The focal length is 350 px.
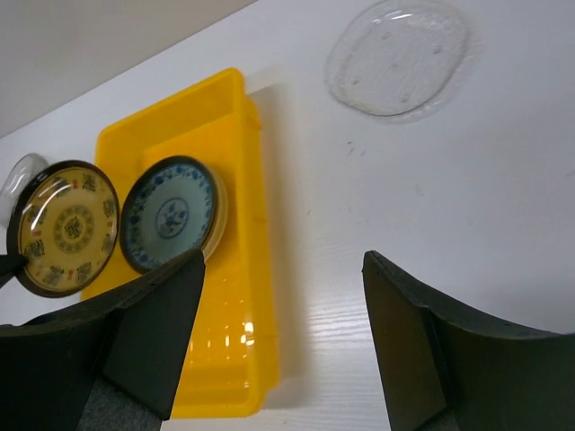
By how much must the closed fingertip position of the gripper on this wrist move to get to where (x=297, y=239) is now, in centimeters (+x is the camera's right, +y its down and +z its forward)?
(0.8, 1.0, 23.5)

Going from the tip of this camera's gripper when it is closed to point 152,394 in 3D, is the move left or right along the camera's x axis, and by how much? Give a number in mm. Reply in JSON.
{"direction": "left", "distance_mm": 34}

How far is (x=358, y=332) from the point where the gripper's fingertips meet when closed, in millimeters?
213

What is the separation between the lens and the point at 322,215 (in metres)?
0.380

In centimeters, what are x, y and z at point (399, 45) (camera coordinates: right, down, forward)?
(11.8, -19.0, 39.6)

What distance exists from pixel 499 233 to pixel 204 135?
37.9 centimetres

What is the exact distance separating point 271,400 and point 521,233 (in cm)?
27.7

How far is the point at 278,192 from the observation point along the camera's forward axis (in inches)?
16.26

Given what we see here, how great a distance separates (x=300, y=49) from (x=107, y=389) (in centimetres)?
46.4

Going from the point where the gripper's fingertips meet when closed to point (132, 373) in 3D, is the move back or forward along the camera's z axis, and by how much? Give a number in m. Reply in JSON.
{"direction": "back", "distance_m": 0.063}

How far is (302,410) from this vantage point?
33.1cm

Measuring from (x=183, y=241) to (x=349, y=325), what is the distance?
0.693 feet

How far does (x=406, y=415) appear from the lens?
0.091 m

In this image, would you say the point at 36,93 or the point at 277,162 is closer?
the point at 277,162

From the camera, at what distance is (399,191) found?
35.0 centimetres

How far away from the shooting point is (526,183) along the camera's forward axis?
302 millimetres

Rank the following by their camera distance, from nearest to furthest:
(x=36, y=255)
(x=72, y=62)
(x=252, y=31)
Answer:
(x=36, y=255) < (x=252, y=31) < (x=72, y=62)

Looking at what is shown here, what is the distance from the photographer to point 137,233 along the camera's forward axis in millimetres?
443

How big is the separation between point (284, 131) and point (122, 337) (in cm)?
37.7

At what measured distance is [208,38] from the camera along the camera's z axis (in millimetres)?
554

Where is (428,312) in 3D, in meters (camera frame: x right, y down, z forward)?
(0.031, 0.023, 0.082)

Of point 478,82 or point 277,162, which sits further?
point 277,162

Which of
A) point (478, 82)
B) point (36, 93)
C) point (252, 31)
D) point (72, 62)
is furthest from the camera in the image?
point (36, 93)

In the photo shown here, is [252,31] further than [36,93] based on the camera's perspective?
No

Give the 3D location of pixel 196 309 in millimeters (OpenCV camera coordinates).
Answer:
(-39, 38, 139)

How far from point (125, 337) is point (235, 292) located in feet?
1.055

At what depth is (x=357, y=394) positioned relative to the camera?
0.314 meters
